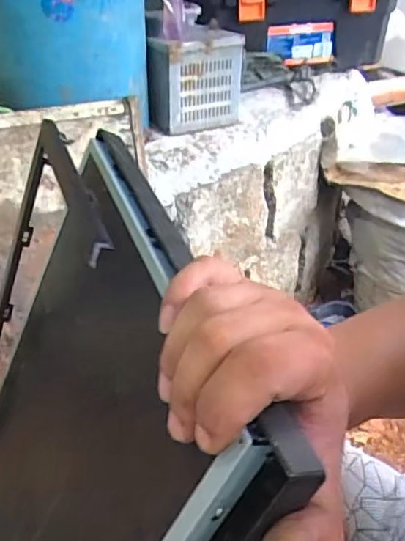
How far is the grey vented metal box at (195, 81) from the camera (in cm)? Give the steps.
Edges: (195, 27), (195, 132)
Physical span ≈ 19.1 cm
Span in the image = 132 - 27 = 105 px
Focal length ≈ 550 px
Depth = focal length * physical span / span in the image = 550 * 19.1 / 105 = 100.0 cm
